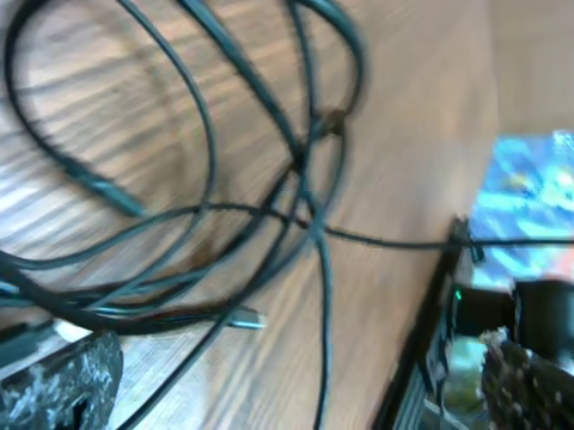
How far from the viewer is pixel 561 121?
2.527 ft

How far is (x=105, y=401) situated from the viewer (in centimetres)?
9.0

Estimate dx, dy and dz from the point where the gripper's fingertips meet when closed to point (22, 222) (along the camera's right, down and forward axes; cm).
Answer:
(-9.5, -3.1, 4.2)

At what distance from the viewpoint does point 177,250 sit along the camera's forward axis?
0.616 feet

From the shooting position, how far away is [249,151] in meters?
0.22

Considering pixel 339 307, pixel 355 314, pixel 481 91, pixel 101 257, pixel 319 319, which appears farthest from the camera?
pixel 481 91

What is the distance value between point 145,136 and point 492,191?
3.245 ft

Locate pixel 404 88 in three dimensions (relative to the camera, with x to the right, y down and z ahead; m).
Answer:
(0.124, -0.132, 0.401)

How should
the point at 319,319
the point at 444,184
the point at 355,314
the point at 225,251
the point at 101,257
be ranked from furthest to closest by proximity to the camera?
the point at 444,184 → the point at 355,314 → the point at 319,319 → the point at 225,251 → the point at 101,257

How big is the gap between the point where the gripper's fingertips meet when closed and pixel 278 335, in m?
0.16

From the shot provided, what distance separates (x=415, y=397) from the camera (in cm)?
38.7

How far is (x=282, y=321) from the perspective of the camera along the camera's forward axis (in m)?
0.25

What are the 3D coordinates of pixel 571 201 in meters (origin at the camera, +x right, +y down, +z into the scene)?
(0.671, -0.032, 0.877)

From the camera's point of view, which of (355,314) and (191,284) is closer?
(191,284)

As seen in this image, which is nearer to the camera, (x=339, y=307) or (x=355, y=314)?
(x=339, y=307)

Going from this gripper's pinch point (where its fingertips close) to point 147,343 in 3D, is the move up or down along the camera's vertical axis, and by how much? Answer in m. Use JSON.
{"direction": "down", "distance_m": 0.024}

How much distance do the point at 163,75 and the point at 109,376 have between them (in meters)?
0.13

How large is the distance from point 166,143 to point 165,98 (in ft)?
0.07

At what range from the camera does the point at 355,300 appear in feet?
1.08

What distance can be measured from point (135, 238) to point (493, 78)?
0.81 m

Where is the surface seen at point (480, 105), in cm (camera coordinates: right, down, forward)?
(34.5, -19.6, 67.5)

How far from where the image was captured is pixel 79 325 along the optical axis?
5.82 inches

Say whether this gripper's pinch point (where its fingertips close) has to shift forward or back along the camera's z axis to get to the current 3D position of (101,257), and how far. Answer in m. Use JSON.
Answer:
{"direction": "forward", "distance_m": 0.064}

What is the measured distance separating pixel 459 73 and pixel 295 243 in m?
0.46

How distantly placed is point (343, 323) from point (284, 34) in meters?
0.22

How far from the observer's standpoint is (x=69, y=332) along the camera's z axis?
14.9 cm
